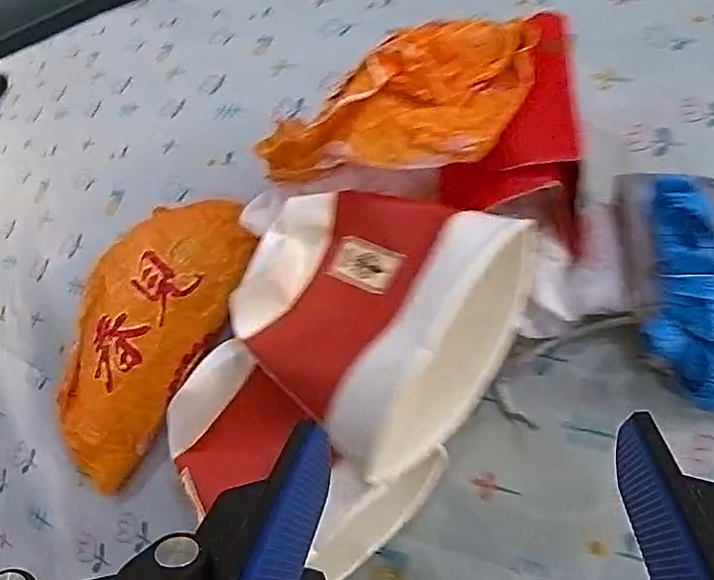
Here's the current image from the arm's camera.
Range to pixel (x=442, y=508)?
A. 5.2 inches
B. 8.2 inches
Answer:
B.
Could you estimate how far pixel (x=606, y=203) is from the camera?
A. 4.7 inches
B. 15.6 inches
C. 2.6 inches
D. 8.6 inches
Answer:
D.
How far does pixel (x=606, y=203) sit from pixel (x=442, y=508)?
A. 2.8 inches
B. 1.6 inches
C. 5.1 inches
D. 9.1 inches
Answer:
C.
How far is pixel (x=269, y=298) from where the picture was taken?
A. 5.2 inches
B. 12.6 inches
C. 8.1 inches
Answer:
C.
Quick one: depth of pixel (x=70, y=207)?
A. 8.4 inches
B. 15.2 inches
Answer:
B.
